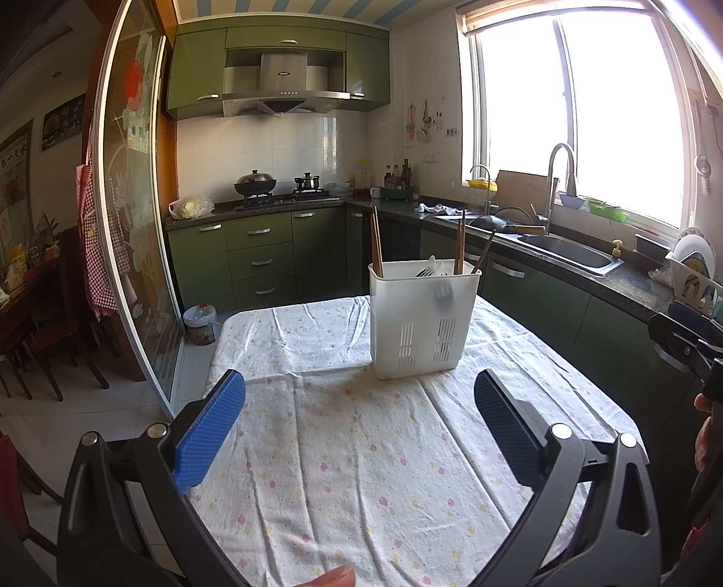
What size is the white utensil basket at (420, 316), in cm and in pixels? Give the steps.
Actual span ≈ 16.4 cm
Edge pixels: (424, 260), (426, 372)
Span in pixels = √((426 - 424)² + (372 - 260)²) = 112 px
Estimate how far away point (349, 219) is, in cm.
191.5
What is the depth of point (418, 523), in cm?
19.2
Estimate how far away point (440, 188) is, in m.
1.792
